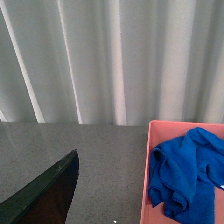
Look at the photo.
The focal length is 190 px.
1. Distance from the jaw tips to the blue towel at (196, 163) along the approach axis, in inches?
about 9.4 inches
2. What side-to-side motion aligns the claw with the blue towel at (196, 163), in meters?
0.126 meters to the right
